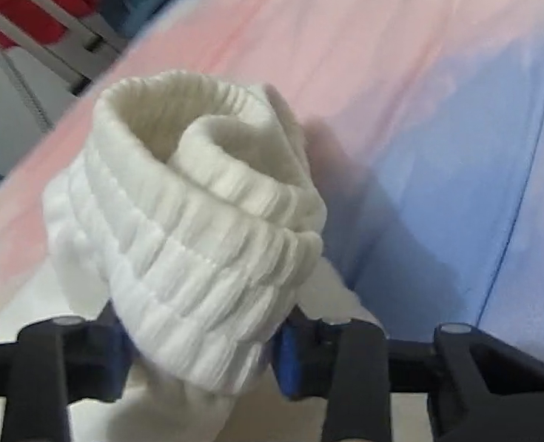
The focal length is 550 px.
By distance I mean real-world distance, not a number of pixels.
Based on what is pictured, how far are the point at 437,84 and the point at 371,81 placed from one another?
42 millimetres

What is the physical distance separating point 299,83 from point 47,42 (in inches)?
48.12

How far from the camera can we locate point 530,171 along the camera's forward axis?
20.1 cm

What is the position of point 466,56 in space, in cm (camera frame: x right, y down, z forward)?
(9.9, -7.9, 25.4)

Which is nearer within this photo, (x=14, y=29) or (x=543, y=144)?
(x=543, y=144)

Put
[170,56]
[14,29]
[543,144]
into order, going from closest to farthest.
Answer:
[543,144]
[170,56]
[14,29]

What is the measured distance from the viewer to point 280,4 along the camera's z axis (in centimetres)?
38.8

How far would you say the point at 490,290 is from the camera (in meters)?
0.189

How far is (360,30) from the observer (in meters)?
0.317

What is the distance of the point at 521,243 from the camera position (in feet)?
0.620

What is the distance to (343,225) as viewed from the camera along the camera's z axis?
0.827 ft

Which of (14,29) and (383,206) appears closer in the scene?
(383,206)

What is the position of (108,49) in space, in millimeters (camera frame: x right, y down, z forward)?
(-424, -450, 1351)

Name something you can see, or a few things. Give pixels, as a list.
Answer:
- bunched waistband [203,225]

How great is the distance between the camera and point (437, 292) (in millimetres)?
203

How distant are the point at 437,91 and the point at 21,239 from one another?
43.1 cm

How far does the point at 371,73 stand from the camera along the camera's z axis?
0.292 metres

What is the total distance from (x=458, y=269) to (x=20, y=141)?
1.981 meters
